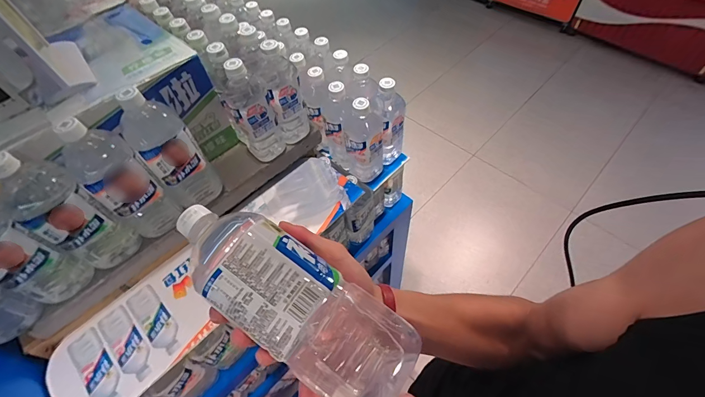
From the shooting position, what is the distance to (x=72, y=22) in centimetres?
61.9

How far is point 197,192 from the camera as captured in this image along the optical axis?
586 millimetres

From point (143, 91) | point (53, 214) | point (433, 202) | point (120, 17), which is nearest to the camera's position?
point (53, 214)

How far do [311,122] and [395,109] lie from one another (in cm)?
18.1

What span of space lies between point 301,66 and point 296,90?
0.14 m

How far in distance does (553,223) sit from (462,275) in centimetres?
66.8

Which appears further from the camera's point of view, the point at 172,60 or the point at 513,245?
the point at 513,245

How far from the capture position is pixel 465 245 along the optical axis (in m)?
1.86

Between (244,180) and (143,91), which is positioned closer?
(143,91)

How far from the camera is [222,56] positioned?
1.808 ft

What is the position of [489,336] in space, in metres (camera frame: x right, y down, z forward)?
(0.159, 0.161, 0.386)

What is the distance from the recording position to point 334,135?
26.93 inches

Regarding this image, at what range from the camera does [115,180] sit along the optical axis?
462 mm

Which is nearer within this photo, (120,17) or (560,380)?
(560,380)

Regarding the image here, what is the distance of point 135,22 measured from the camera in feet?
1.95

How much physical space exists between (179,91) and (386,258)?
838mm

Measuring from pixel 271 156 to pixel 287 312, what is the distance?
0.48 m

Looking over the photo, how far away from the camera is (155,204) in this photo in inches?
21.46

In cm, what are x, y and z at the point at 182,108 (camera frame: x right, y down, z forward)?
(-29.0, -15.4, 56.7)

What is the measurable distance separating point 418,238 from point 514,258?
0.53 metres

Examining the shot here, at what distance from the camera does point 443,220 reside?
1949 mm

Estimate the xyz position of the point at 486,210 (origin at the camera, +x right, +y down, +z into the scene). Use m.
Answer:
(0.826, 0.074, 2.035)

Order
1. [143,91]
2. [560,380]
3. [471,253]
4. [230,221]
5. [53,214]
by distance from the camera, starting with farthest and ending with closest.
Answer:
1. [471,253]
2. [143,91]
3. [53,214]
4. [560,380]
5. [230,221]
